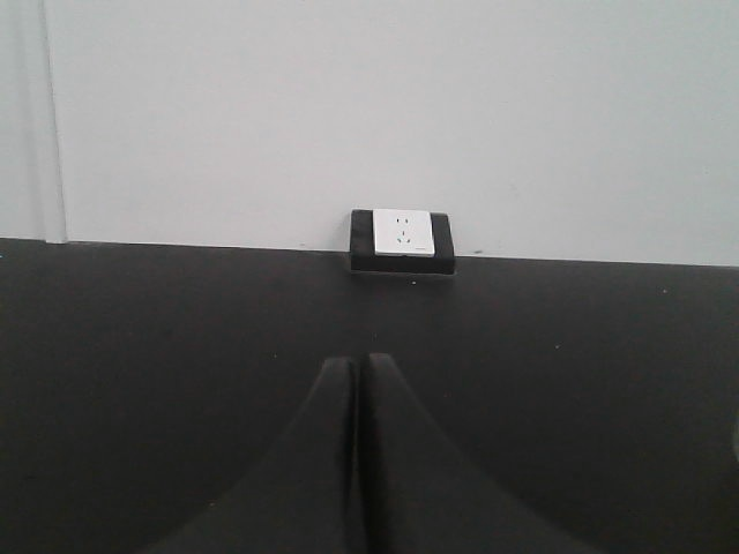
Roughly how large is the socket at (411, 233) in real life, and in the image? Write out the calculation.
Actual span ≈ 8.4 cm
Opposite edges: (374, 233), (432, 233)
Span in the image = 432 − 374 = 58 px
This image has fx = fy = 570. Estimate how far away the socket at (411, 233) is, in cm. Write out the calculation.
Depth = focal length × actual span ÷ span in the image = 570 × 8.4 ÷ 58 = 82.6 cm
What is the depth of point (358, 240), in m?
0.808
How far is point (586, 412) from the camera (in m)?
0.490
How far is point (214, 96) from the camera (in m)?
0.798
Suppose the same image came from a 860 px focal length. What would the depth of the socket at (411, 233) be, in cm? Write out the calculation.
Depth = focal length × actual span ÷ span in the image = 860 × 8.4 ÷ 58 = 124.6 cm
